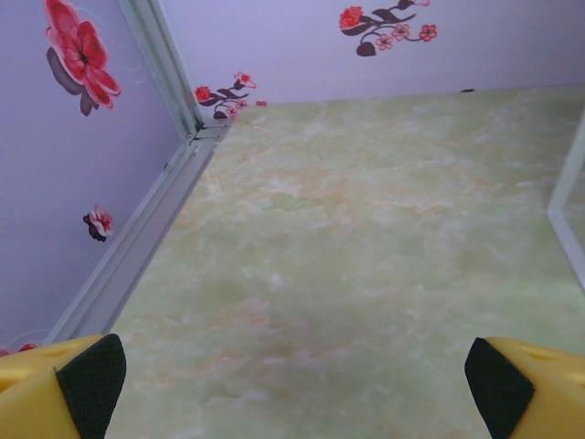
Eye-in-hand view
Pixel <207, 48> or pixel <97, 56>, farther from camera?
pixel <207, 48>
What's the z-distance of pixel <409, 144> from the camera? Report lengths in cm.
40.4 centimeters
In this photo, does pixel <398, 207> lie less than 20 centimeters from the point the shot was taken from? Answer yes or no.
no
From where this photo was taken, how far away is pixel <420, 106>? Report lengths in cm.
45.7 centimeters
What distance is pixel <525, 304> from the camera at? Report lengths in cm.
25.1 centimeters
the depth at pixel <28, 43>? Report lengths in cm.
33.4 centimeters
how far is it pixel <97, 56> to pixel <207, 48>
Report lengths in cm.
14.7 centimeters
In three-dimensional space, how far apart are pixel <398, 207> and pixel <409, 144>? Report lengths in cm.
10.2 centimeters
